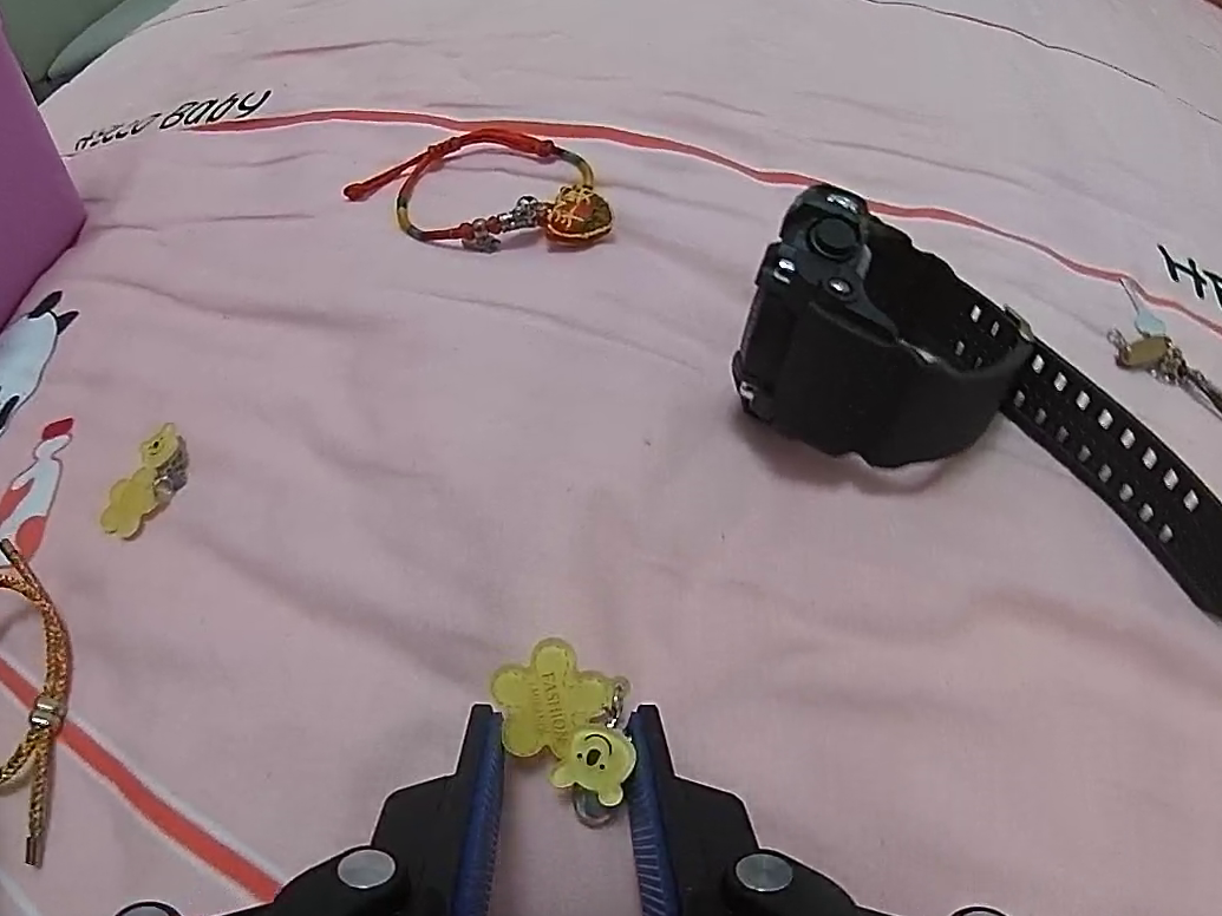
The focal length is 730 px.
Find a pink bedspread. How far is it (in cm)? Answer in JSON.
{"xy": [947, 680], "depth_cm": 12.0}
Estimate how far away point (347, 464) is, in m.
0.164
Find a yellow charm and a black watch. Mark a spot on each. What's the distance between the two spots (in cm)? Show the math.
Yellow charm: pixel (547, 701), depth ≈ 12.1 cm
Black watch: pixel (875, 355), depth ≈ 11.9 cm
Gap across the image ≈ 8.5 cm
Depth gap = 12.1 - 11.9 = 0.2 cm
Distance = √(gap across the image² + depth gap²) = √(8.5² + 0.2²) = 8.5 cm
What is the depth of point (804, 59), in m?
0.249
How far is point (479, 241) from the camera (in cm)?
19.8
